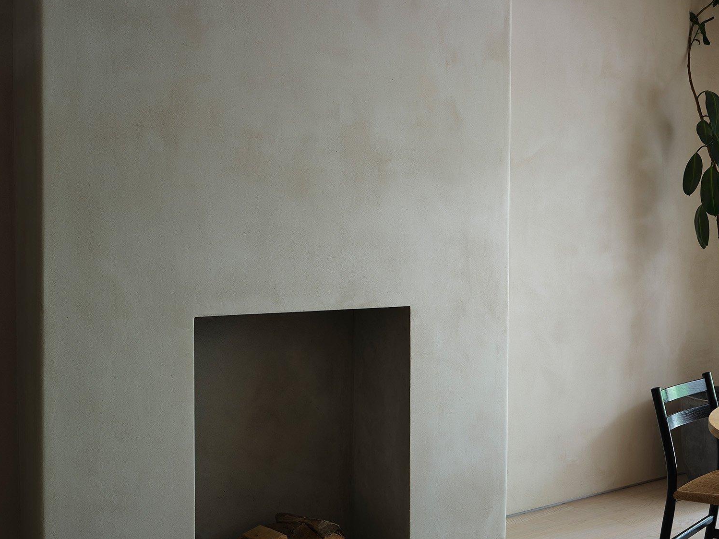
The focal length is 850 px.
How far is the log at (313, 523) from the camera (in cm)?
364.3
